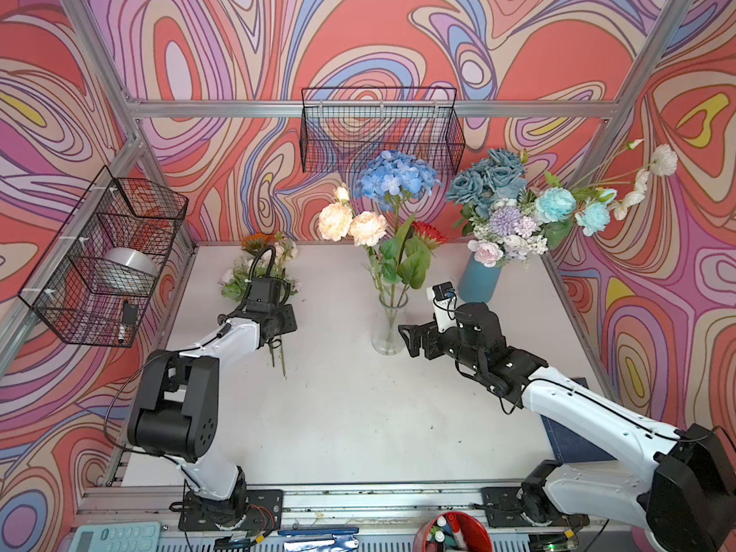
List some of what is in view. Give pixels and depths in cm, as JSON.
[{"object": "silver tape roll", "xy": [132, 269], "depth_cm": 70.6}]
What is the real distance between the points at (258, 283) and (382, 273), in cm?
25.7
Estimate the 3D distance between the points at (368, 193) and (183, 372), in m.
0.449
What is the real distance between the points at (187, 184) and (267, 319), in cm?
61.9
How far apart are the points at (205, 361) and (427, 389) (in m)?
0.597
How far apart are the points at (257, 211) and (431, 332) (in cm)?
72.5
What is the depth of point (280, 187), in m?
1.128
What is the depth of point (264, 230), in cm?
124.3
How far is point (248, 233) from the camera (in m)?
1.241
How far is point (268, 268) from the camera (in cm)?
85.2
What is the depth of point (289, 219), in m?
1.218
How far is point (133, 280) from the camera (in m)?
0.732
